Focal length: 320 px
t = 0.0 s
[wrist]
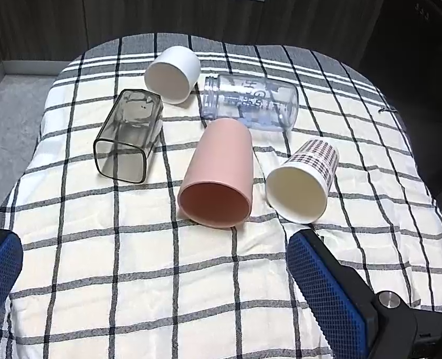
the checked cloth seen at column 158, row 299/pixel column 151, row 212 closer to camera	The checked cloth seen at column 158, row 299
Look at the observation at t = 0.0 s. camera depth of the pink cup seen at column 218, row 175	29.8 cm
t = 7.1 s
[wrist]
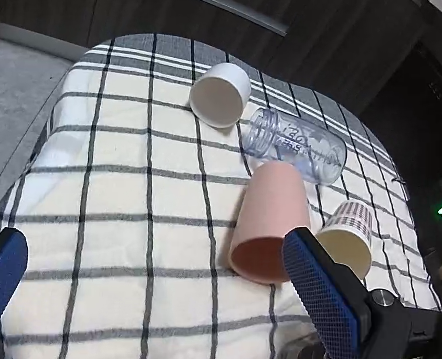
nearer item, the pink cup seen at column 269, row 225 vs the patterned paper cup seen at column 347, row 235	The pink cup
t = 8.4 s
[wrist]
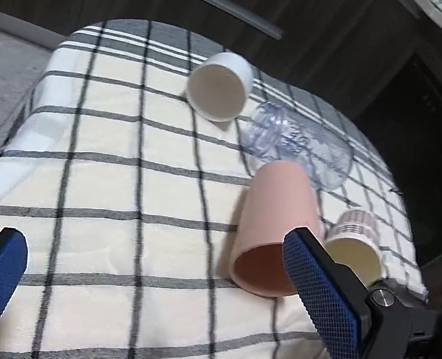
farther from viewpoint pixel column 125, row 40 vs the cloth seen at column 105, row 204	Pixel column 125, row 40
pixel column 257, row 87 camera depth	47.6 cm
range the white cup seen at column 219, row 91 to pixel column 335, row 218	21.4 cm
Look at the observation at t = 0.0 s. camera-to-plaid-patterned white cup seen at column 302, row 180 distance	33.2 cm
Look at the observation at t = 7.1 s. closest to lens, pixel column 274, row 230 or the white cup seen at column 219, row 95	Pixel column 274, row 230
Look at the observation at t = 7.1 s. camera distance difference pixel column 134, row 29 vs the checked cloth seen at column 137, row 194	63.2 cm
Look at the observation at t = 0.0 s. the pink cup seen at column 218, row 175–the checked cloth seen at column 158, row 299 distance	13.0 cm
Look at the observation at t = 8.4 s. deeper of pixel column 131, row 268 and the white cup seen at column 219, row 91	The white cup seen at column 219, row 91
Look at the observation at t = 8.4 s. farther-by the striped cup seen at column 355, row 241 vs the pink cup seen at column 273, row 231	4.7 cm
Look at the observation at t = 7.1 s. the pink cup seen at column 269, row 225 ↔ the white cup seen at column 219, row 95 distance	17.9 cm
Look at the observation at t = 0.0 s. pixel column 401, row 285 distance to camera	33.9 cm
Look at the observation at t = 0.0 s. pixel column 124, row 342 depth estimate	25.8 cm
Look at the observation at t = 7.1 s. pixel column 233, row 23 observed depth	91.3 cm
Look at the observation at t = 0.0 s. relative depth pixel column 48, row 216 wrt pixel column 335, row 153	-6.9 cm
